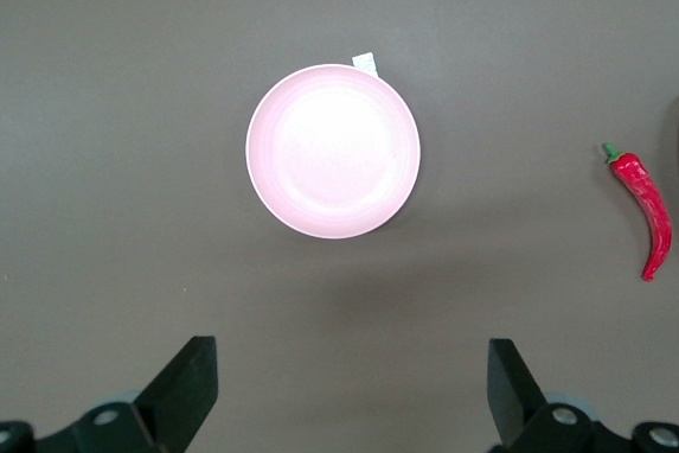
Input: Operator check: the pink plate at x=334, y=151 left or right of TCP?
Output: Left
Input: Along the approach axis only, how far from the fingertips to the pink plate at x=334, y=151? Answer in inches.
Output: ~15.0 inches
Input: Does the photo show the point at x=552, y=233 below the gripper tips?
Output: No
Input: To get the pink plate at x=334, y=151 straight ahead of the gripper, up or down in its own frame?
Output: Up
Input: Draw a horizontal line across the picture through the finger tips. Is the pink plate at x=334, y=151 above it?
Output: Yes
